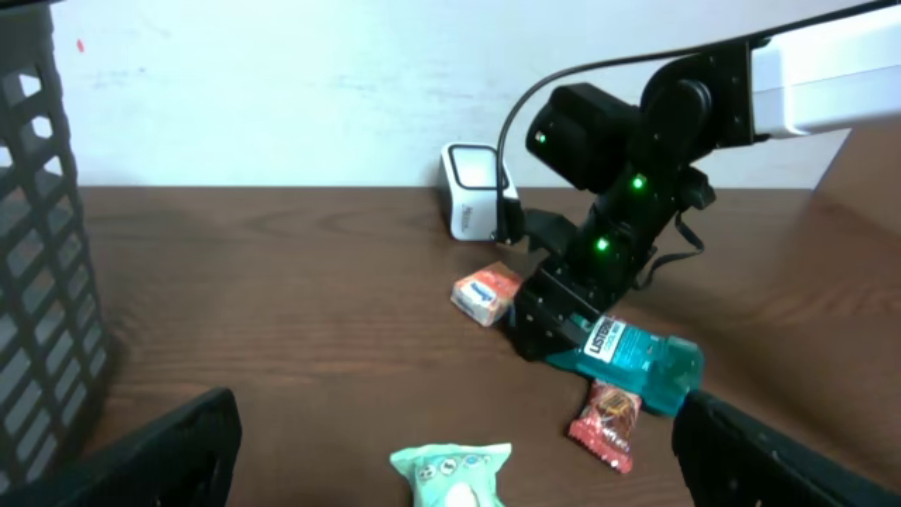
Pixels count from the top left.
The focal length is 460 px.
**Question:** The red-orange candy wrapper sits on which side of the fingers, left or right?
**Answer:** right

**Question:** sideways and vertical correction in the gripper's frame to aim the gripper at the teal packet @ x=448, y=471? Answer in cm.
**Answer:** 0.3 centimeters to the left, then 19.1 centimeters down

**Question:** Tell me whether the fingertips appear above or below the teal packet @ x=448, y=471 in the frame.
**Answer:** above

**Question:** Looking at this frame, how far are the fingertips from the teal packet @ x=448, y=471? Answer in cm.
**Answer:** 23.5 centimeters

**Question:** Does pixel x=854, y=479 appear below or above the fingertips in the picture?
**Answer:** below

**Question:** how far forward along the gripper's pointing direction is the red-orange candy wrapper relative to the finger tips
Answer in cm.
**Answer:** 19.4 centimeters

